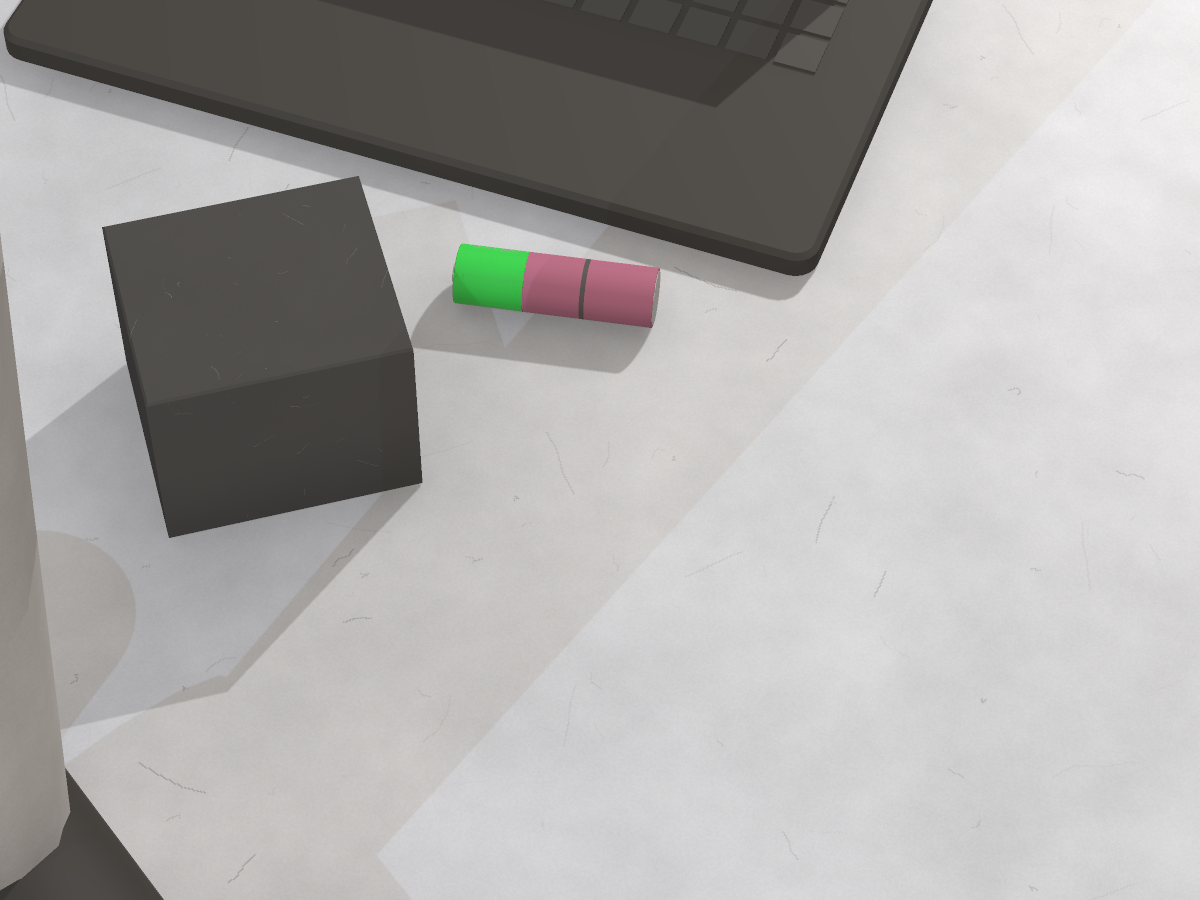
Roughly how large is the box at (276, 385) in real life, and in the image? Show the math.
Physical size: about 10.4 cm
Edge pixels: (236, 200), (303, 508)
Size in pixels = sqrt((303 - 236)^2 + (508 - 200)^2) = 315 px
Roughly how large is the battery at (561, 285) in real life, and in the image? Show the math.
Physical size: about 7.2 cm
Edge pixels: (452, 272), (658, 298)
Size in pixels = sqrt((658 - 452)^2 + (298 - 272)^2) = 208 px
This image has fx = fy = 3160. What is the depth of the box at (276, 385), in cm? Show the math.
Distance = focal length * physical size / size in pixels = 3160 * 10.4 / 315 = 104.3 cm
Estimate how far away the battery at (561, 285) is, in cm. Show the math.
Distance = focal length * physical size / size in pixels = 3160 * 7.2 / 208 = 109.4 cm
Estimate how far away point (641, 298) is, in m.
1.085
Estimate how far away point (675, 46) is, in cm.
116.7
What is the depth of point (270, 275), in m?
1.021
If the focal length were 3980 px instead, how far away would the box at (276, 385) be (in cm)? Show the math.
Distance = focal length * physical size / size in pixels = 3980 * 10.4 / 315 = 131.4 cm
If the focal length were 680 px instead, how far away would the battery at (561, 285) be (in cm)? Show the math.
Distance = focal length * physical size / size in pixels = 680 * 7.2 / 208 = 23.5 cm
